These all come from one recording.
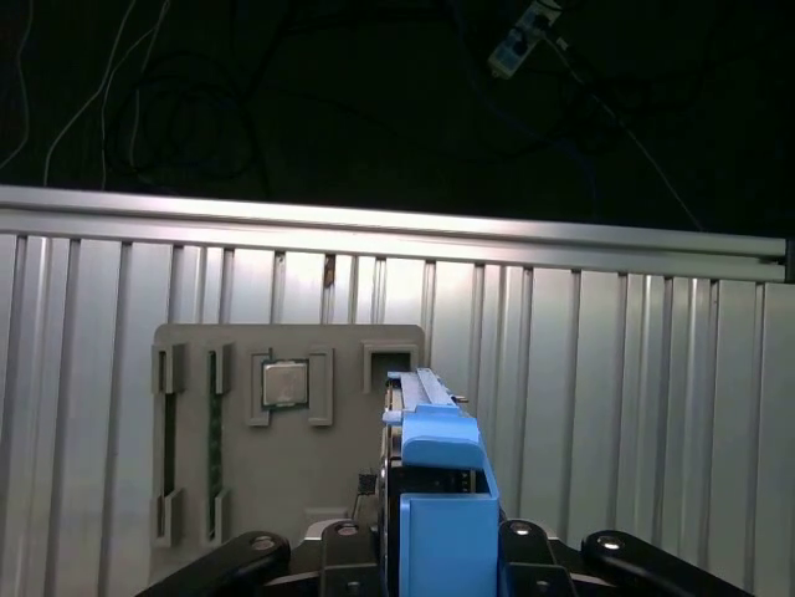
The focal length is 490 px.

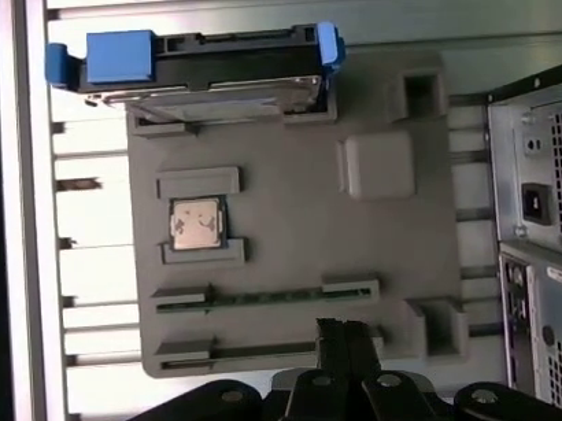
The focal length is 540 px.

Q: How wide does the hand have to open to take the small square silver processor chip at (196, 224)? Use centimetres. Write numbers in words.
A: four centimetres
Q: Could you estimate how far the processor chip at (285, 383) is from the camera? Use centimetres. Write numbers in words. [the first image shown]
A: thirty-seven centimetres
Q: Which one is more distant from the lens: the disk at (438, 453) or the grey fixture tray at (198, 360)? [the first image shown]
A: the grey fixture tray
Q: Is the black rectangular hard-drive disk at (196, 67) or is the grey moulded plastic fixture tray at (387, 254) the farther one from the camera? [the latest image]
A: the grey moulded plastic fixture tray
